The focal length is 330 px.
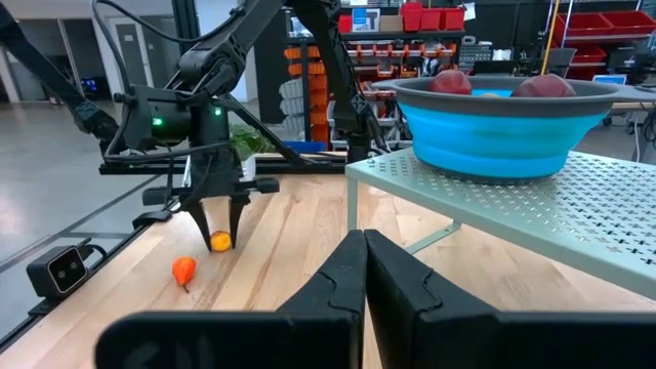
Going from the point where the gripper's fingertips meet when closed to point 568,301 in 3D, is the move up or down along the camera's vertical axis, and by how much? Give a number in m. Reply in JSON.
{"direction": "down", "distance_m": 0.112}

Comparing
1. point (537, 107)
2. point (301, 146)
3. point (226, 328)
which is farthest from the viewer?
point (301, 146)

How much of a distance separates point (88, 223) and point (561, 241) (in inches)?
114.47

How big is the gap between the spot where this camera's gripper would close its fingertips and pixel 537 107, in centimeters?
19.9

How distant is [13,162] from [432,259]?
5.030 metres

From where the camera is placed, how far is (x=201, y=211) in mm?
459

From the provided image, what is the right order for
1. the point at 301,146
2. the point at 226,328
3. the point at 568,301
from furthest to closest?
1. the point at 301,146
2. the point at 568,301
3. the point at 226,328

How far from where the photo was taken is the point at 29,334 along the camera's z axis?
349 mm

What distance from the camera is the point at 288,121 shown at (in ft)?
9.860

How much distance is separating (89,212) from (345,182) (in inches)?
103.96

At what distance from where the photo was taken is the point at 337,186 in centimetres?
71.5

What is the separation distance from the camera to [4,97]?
5394mm

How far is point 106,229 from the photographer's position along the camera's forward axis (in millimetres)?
2306

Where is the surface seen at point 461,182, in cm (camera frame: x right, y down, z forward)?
(12.1, -0.3, 30.2)

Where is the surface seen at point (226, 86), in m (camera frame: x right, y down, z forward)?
(-0.137, -0.133, 0.438)

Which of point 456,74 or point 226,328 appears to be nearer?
point 226,328

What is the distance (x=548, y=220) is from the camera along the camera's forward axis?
0.233 meters

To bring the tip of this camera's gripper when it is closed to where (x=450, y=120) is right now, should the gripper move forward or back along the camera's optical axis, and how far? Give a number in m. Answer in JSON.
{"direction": "forward", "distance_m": 0.160}

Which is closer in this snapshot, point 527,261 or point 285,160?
point 527,261

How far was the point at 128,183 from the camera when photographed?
10.273ft

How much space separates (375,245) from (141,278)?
0.440 m

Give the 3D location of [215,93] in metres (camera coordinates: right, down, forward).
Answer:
(-0.148, -0.121, 0.429)

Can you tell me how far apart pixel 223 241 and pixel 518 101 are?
40.4 cm

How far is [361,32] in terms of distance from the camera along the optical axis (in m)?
2.222

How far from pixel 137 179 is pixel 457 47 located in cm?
304.4

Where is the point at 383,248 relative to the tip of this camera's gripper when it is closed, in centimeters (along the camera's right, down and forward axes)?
(0.4, -0.2, -2.1)

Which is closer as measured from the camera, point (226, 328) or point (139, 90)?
point (226, 328)
